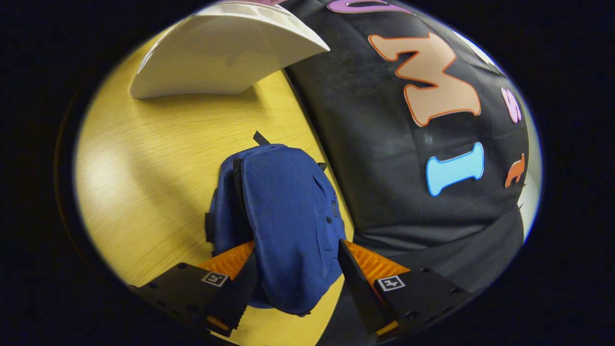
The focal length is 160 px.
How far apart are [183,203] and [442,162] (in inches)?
24.83

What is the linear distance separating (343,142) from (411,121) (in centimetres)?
24.1

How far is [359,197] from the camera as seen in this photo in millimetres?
562

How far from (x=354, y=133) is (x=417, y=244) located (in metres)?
0.64

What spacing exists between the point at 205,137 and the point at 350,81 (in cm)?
44.7

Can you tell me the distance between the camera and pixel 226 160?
0.566ft

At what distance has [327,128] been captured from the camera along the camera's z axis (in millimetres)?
511

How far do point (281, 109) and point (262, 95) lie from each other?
76 mm

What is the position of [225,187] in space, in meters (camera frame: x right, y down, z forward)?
(-0.089, 0.017, 0.153)

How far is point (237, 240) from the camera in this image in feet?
0.46

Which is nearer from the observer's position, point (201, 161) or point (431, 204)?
point (201, 161)

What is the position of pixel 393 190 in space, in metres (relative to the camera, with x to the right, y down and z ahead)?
(0.302, 0.070, 0.490)

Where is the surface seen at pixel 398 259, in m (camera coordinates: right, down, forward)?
(0.446, 0.476, 0.561)

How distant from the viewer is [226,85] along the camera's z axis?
0.577 feet

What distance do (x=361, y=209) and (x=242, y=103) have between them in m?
0.57

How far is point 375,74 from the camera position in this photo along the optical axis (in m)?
0.35

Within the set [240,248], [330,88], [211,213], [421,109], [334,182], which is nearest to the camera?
[240,248]

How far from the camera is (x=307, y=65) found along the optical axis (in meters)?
0.43

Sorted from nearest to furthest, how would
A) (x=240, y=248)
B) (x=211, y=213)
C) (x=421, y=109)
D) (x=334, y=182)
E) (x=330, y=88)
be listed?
(x=240, y=248) → (x=211, y=213) → (x=421, y=109) → (x=330, y=88) → (x=334, y=182)

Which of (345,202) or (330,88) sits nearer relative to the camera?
(330,88)

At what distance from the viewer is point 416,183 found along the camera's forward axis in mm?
444

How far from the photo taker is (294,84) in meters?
0.50

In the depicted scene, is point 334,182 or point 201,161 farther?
point 334,182
